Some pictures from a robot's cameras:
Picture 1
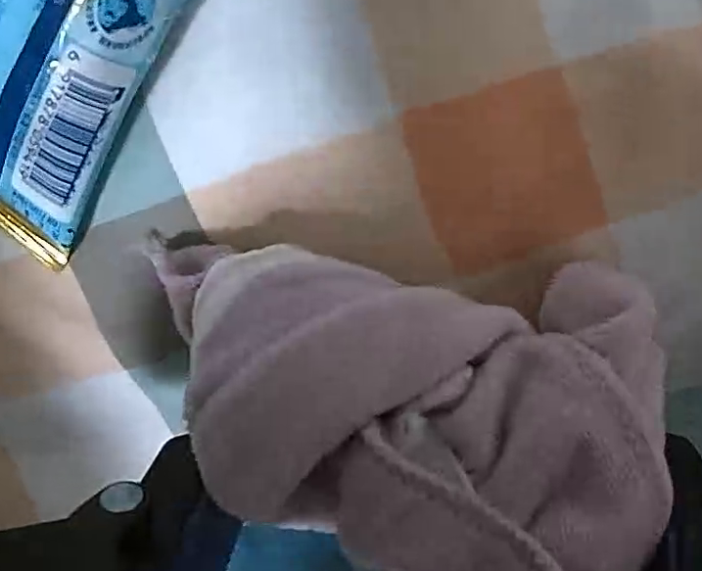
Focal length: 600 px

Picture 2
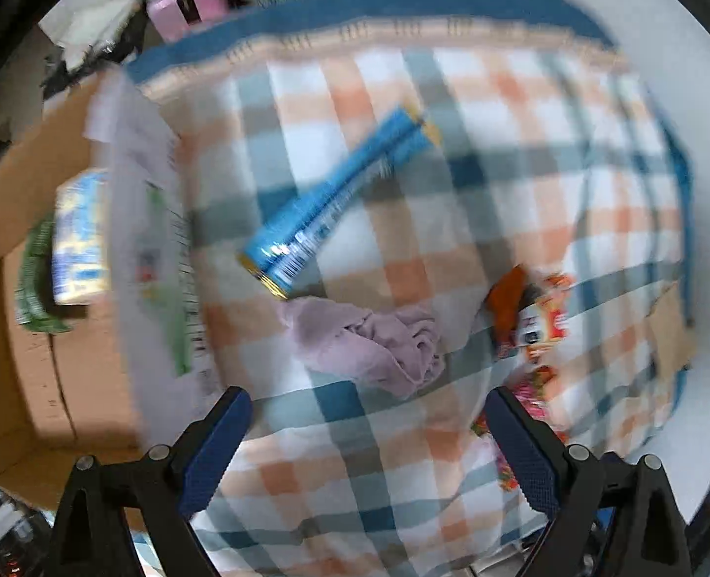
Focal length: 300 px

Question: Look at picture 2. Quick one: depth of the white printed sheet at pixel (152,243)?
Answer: Approximately 135 mm.

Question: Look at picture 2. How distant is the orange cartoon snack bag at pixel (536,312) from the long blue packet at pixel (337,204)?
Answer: Approximately 148 mm.

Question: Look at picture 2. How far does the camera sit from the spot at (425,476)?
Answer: Approximately 213 mm.

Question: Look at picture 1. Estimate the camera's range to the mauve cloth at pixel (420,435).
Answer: Approximately 83 mm.

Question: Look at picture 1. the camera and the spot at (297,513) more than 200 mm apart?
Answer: No.

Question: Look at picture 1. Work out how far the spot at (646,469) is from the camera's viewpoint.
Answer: Approximately 78 mm.

